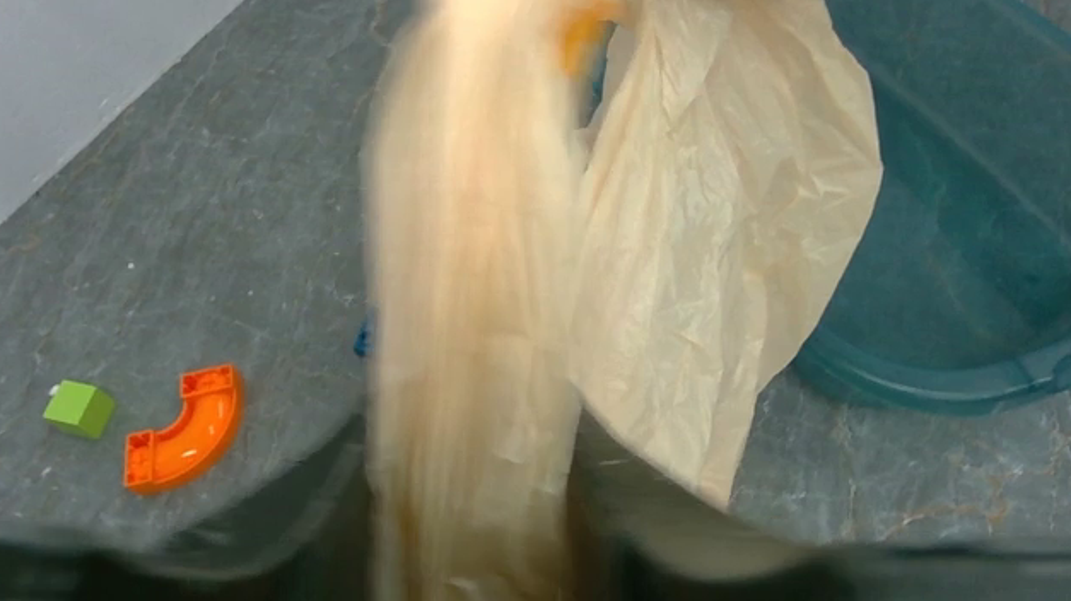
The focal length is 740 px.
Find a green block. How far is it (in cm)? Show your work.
Location: (79, 407)
Opposite edges: (52, 395), (106, 421)
Size in pixels = sqrt((106 - 52)**2 + (421 - 395)**2) = 60 px
Real size ~ 3.4 cm
Distance = focal length * real size / size in pixels = 740 * 3.4 / 60 = 41.9 cm
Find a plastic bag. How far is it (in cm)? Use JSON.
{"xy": [728, 190], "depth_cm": 19.6}
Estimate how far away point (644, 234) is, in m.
0.177
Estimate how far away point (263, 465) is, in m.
0.427
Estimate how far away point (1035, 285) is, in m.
0.433
